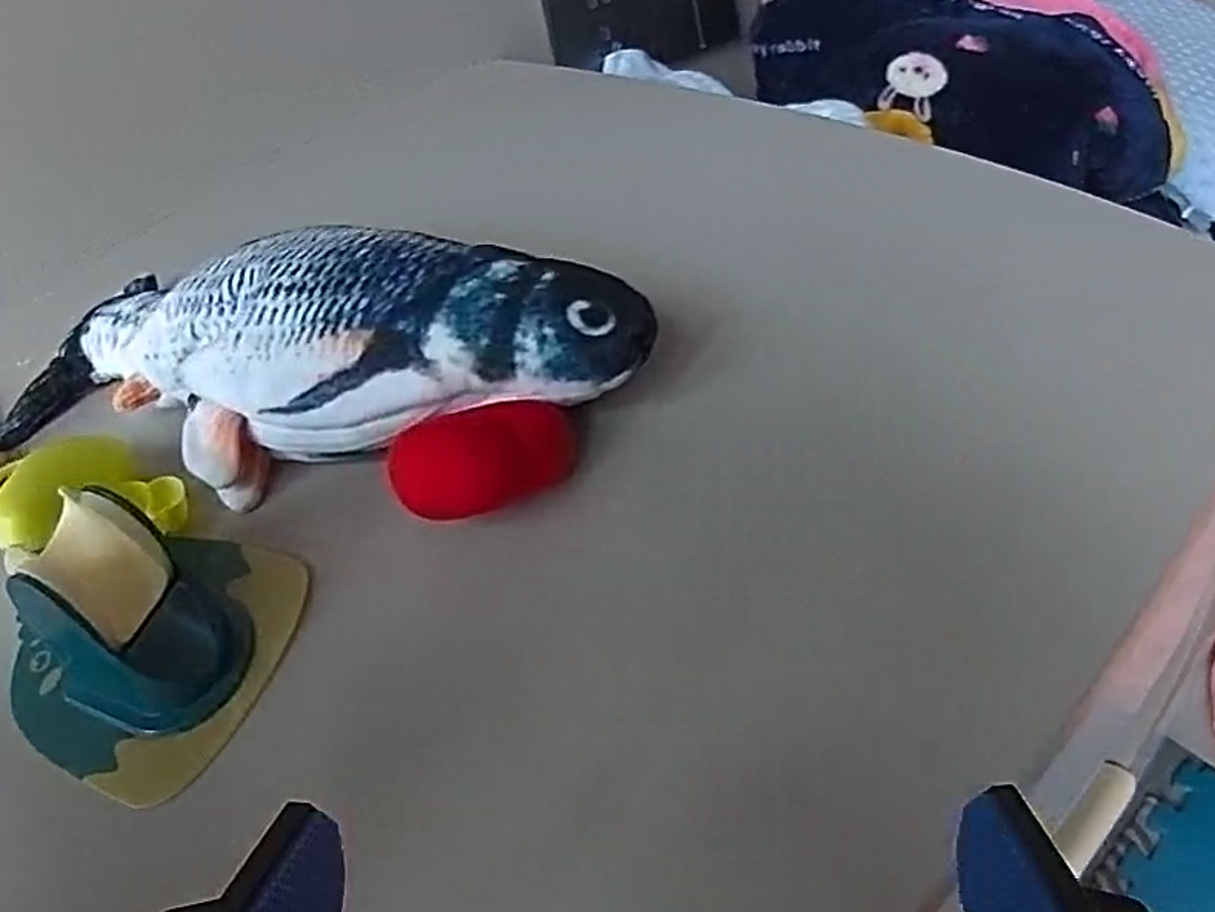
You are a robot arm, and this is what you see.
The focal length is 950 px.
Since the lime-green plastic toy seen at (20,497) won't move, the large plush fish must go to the left in the image to meet it.
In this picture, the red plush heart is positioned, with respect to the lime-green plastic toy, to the right.
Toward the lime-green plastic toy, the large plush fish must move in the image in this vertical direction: down.
